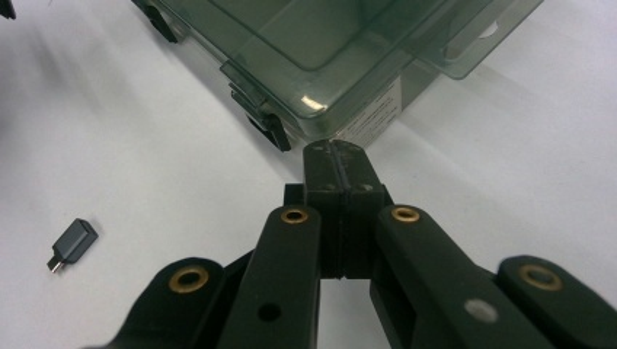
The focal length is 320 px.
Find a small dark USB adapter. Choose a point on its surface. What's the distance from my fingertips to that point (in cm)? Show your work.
Where the fingertips would meet: pixel (333, 192), depth ≈ 11.2 cm
Small dark USB adapter: pixel (80, 236), depth ≈ 15.6 cm
Forward = object depth − fingertip depth = 15.6 − 11.2 = 4.4 cm
Right of the fingertips ≈ -12.1 cm
Down from the fingertips ≈ 2.4 cm
Straight-line distance = √(forward² + right² + down²) = √(4.4² + (-12.1)² + 2.4²) = 13.1 cm
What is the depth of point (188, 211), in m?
0.151
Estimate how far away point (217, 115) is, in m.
0.169
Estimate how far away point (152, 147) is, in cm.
17.4
